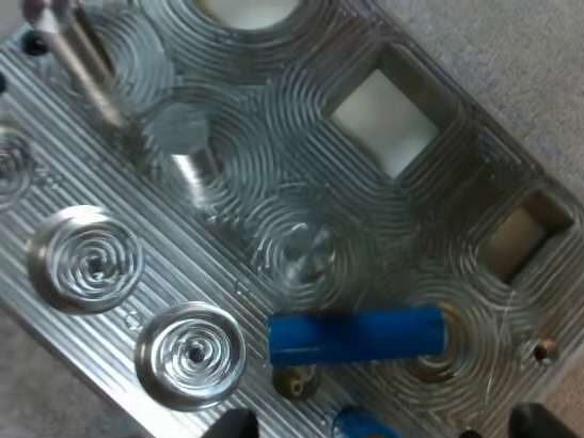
Operator: How wide should I open the fingers to get around the blue cylinder seen at [302, 341] in mm?
Robot: 17
Operator: Give me the depth of the metal plate seen at [411, 234]. Answer in mm.
Robot: 256
Operator: What's the biggest dimension of the blue cylinder seen at [302, 341] in mm?
Robot: 64
Operator: Looking at this photo, what's the depth of the blue cylinder seen at [302, 341] in mm?
Robot: 230
